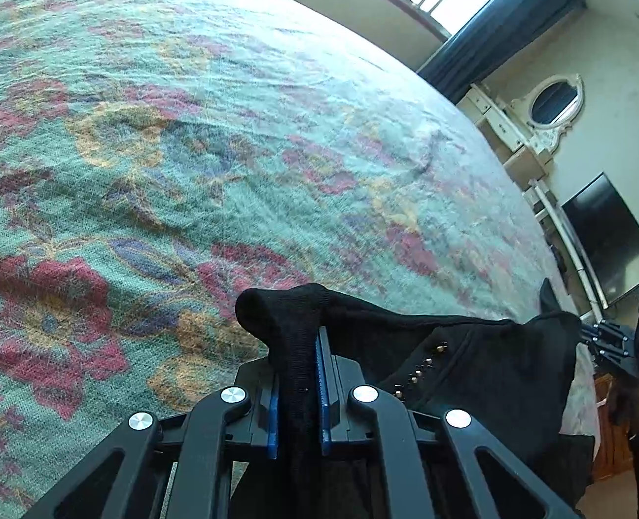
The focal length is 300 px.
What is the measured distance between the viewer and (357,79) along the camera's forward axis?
536 mm

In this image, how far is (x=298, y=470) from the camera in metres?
0.076

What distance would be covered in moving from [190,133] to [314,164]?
112 mm

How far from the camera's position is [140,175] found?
6.07 inches

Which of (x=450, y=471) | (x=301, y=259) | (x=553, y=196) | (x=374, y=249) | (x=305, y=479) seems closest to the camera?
(x=450, y=471)

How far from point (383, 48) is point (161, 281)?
3.256 metres

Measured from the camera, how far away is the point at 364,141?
363 millimetres

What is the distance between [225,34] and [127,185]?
34.8 centimetres

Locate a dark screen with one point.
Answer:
(608,235)

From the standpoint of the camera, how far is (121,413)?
92 millimetres

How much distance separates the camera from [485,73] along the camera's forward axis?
7.974 feet

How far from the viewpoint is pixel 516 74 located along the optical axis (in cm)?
239.9

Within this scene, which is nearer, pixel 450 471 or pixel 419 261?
pixel 450 471

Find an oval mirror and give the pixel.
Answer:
(550, 102)

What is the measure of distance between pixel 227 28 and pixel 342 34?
2.354 feet

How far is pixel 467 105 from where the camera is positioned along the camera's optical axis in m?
2.551

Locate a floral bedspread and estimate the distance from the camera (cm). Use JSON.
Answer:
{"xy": [150, 153], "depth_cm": 16.8}

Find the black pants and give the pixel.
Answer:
[471,364]

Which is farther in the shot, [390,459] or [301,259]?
[301,259]

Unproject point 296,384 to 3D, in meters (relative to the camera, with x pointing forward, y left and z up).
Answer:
(0.087, 0.007, -0.038)

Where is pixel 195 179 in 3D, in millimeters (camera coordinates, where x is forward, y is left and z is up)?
(177, 79, 52)
